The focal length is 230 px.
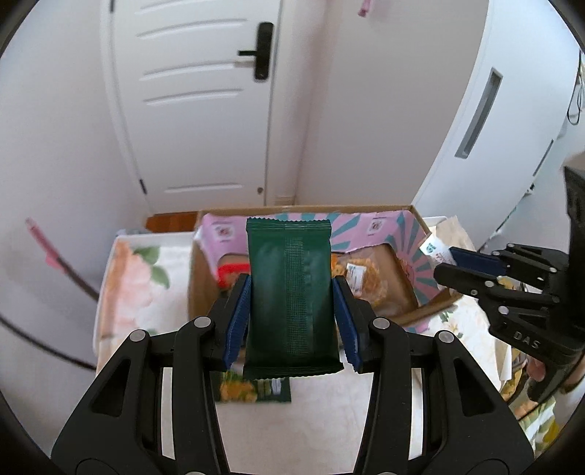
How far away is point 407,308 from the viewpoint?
12.32 inches

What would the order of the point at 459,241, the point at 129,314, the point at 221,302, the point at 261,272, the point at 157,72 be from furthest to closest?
1. the point at 157,72
2. the point at 459,241
3. the point at 129,314
4. the point at 261,272
5. the point at 221,302

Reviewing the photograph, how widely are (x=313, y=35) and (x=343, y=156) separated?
627mm

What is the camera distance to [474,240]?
2.131ft

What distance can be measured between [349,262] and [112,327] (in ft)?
1.306

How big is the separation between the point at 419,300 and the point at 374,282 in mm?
86

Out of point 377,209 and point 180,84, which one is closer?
point 377,209

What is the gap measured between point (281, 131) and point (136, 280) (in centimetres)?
100.4

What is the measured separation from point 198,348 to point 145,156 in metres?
1.284

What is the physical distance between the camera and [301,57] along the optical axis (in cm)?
82.3

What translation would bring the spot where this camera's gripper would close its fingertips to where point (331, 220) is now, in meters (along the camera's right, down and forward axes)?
(0.056, -0.042, 0.188)

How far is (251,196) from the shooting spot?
4.517 feet

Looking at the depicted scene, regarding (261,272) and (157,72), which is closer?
(261,272)

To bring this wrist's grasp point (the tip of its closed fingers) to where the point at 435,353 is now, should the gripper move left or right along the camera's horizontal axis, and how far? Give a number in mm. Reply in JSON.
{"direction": "right", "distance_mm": 52}

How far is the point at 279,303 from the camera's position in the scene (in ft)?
0.365

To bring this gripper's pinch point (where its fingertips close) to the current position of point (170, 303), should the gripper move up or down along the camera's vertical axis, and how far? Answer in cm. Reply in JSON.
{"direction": "down", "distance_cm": 8.4}

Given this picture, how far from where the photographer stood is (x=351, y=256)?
373 mm

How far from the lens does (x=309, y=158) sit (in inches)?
43.02

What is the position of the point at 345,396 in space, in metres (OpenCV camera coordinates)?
(0.071, 0.230, 0.231)

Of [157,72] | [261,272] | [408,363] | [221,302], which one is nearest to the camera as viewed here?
[408,363]

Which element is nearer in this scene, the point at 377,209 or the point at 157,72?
the point at 377,209

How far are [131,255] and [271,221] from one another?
0.338 metres

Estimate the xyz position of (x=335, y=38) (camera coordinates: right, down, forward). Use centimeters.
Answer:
(16.7, -72.5, 63.9)

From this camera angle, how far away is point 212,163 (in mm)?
1147

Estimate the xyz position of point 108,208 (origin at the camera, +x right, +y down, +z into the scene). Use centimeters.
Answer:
(-90.9, -8.4, 83.6)

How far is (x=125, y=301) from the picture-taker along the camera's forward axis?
27.3cm

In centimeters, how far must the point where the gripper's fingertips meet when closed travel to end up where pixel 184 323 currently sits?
23.7
